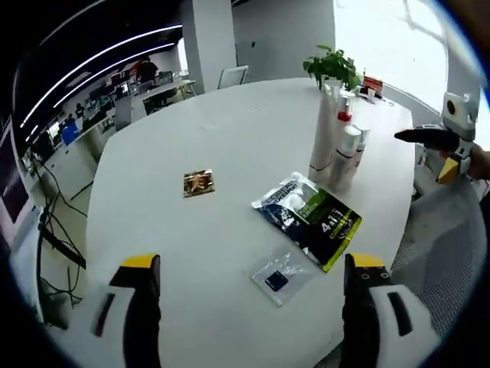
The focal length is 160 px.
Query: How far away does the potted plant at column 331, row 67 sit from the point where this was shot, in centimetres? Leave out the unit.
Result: 67.1
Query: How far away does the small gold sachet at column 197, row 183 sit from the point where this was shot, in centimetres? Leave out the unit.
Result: 31.7
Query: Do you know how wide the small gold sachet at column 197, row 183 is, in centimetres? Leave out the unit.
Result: 6.4
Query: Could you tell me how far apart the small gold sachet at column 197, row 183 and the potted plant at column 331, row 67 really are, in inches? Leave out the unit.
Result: 38.3
